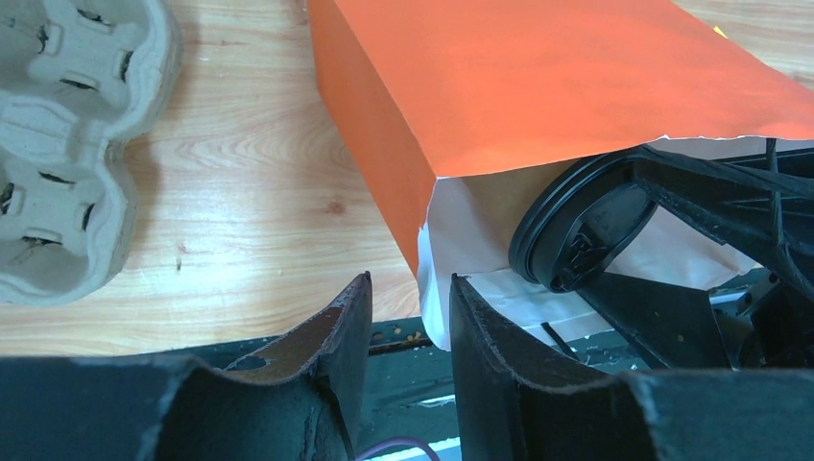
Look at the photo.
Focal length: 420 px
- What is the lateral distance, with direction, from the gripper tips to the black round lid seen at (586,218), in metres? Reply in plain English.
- Measured left/right from the fingertips, the black round lid seen at (586,218) sits 0.079 metres right.
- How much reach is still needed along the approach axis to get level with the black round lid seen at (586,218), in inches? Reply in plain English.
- The forward distance from the fingertips along the gripper's axis to the black round lid seen at (586,218) is 1.7 inches.
